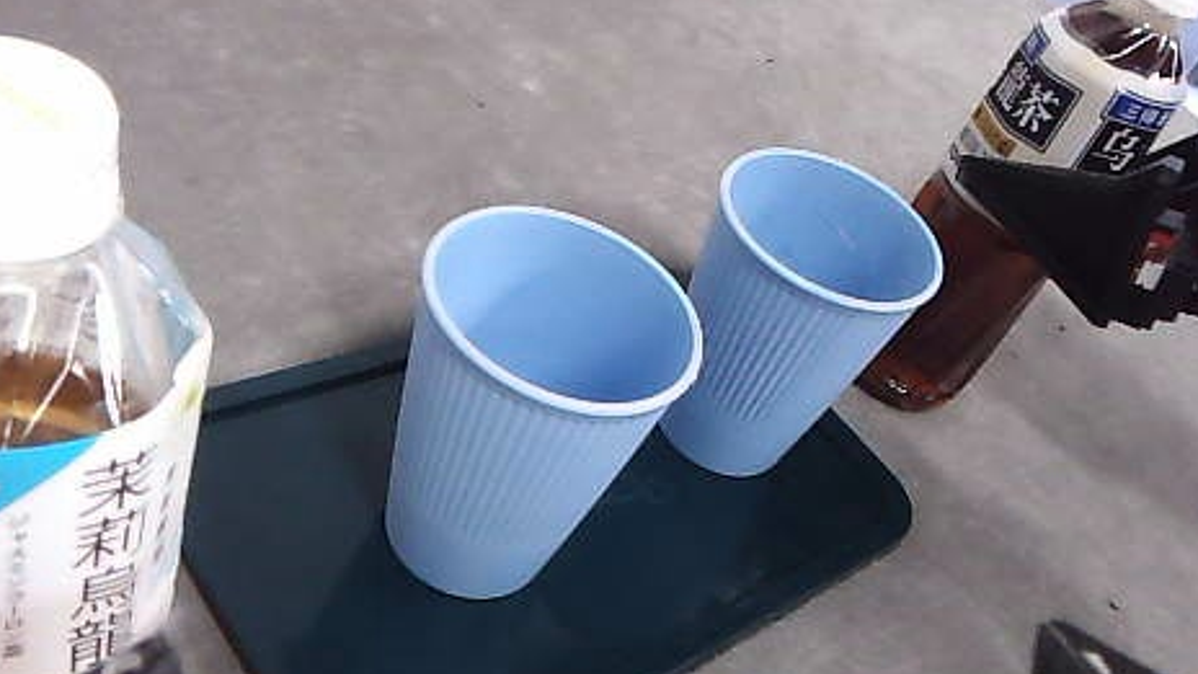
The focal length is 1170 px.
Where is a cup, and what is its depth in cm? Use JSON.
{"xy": [773, 313], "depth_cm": 39.6}
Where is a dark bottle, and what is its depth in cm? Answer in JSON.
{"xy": [1088, 94], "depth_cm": 41.1}
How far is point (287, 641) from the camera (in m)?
0.35
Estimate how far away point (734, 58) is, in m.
0.72
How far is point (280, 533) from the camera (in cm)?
37.5
